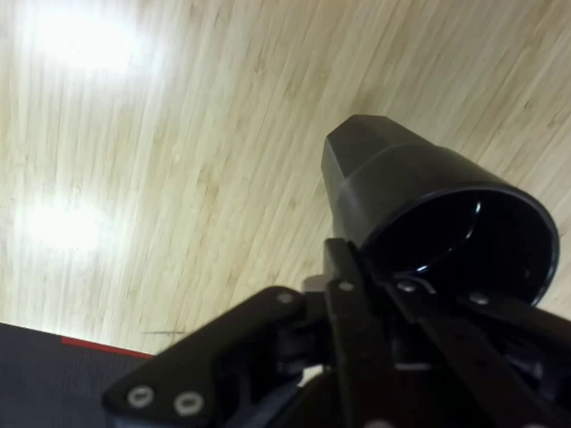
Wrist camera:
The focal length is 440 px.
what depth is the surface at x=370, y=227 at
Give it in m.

Approximately 0.154m.

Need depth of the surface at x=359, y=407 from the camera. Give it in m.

0.074m from the camera.

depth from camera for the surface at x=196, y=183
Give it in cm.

The camera is 32.4cm from the surface at x=196, y=183.

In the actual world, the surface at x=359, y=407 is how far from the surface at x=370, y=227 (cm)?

About 8.7cm, straight-line.

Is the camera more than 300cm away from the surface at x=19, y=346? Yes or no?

No.

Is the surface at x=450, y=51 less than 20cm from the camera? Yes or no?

No.

